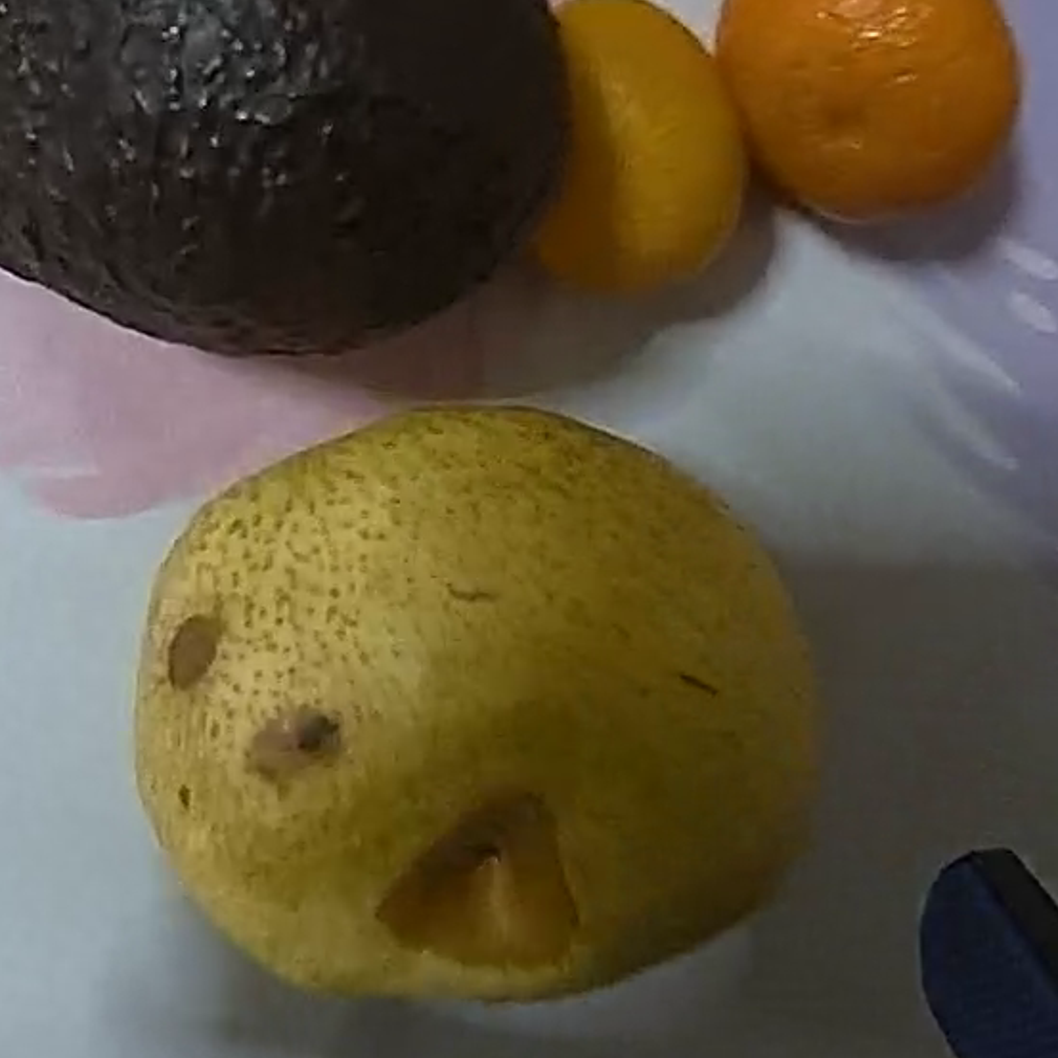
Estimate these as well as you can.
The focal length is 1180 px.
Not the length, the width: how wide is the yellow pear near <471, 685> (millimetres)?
66
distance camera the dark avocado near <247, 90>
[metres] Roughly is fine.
0.09
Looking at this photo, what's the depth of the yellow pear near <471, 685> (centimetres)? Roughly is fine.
10
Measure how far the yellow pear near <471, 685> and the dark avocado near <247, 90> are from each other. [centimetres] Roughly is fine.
5
